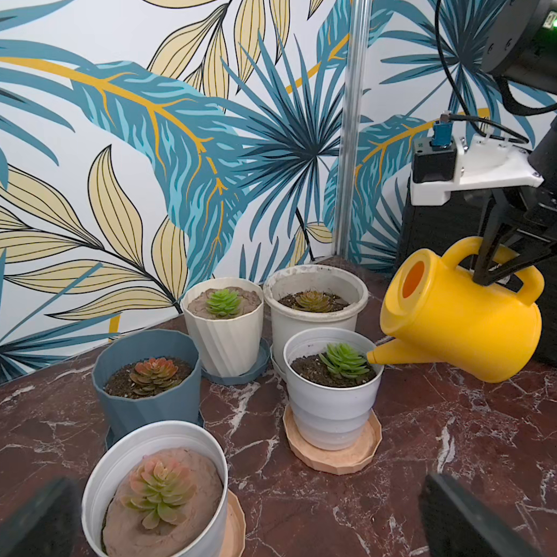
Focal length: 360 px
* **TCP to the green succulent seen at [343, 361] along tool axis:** 323 millimeters
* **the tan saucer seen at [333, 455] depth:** 476 millimeters
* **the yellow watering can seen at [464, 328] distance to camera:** 346 millimeters
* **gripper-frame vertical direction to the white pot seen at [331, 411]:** down
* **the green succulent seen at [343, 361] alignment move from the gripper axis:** 126 millimeters to the right and 213 millimeters down
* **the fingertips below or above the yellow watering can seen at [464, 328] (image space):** below
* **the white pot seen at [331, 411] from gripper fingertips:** 370 millimeters
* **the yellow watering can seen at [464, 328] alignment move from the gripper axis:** 207 millimeters to the right and 103 millimeters down
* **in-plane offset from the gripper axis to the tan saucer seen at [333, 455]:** 112 millimeters to the right and 314 millimeters down
